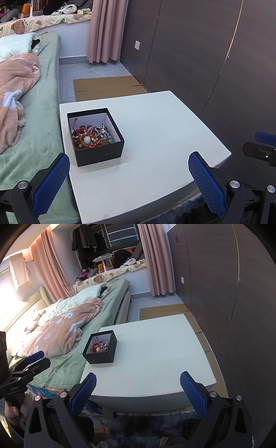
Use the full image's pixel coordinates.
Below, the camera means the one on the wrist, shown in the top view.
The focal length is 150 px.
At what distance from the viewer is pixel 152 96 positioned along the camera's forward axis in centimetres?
58.3

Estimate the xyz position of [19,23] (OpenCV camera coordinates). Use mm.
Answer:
(-1350, -1039, 1084)

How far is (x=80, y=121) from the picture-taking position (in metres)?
0.363

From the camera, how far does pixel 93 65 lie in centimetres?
180.5

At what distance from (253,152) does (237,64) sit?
69.9 cm

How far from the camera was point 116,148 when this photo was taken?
311 millimetres

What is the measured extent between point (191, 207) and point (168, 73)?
97.8cm

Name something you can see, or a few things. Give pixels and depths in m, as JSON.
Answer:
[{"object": "dark wardrobe wall", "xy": [225, 41], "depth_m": 0.670}, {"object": "black open box", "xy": [96, 137], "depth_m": 0.335}, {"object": "white table", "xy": [152, 150], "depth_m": 0.377}]

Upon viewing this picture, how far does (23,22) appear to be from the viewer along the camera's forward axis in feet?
3.620

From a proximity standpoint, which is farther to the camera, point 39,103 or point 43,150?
point 39,103

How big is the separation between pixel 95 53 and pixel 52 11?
87.2 cm

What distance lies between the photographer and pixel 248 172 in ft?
2.034

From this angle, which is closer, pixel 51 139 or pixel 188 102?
pixel 51 139

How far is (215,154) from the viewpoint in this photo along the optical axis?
391mm

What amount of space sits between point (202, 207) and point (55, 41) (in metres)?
1.611

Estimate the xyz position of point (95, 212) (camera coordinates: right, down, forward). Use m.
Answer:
(-0.076, 0.189, 0.223)

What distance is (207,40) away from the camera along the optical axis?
30.66 inches

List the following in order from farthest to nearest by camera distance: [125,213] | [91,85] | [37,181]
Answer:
[91,85] → [125,213] → [37,181]
